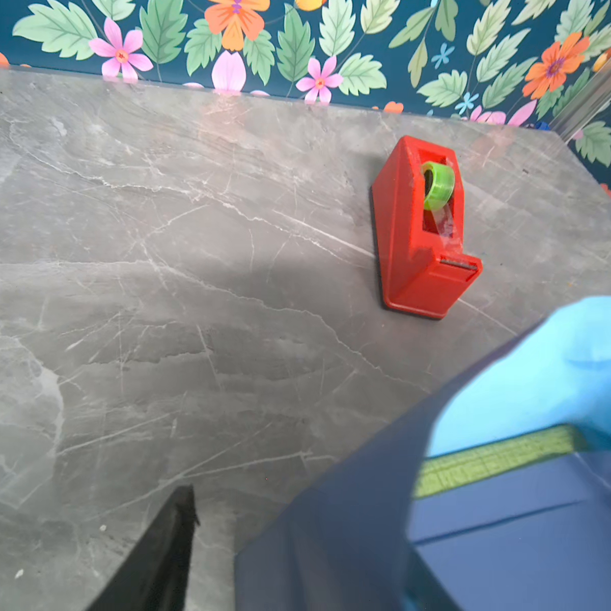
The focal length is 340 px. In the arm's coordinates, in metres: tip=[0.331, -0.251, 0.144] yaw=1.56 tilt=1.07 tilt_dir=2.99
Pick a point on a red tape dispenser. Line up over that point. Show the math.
Red tape dispenser: at (427, 270)
Spot straight below the gripper: (216, 530)
Offset right in the picture ≈ 0.145 m
Offset up in the picture ≈ 0.161 m
Picture right, in the arm's axes = (cos(yaw), sin(yaw)) = (cos(1.56), sin(1.56)) = (0.011, 1.000)
Picture up, in the arm's axes = (-sin(yaw), cos(yaw)) = (-1.000, 0.011)
Move = offset right * picture right + offset up * picture up = 0.145 * (0.011, 1.000) + 0.161 * (-1.000, 0.011) = (-0.159, 0.147) m
Goal = tip + move = (0.331, -0.251) + (-0.159, 0.147) = (0.172, -0.104) m
Length of the move = sqrt((-0.159)^2 + 0.147^2) = 0.217 m
Lined up before the move (within 0.02 m)? 0.217 >= 0.02, so no
